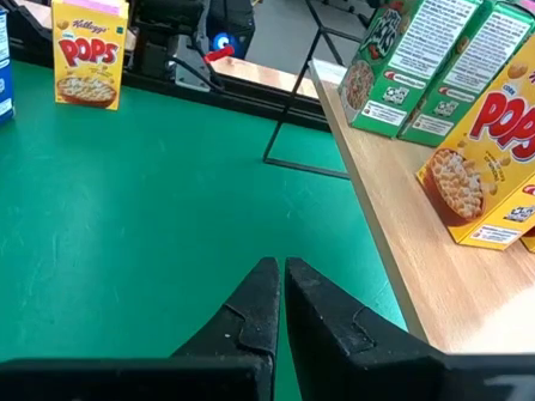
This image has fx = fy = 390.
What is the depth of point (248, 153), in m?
0.519
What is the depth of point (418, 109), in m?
0.325
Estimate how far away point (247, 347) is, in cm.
6.0
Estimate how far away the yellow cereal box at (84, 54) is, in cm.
41.9
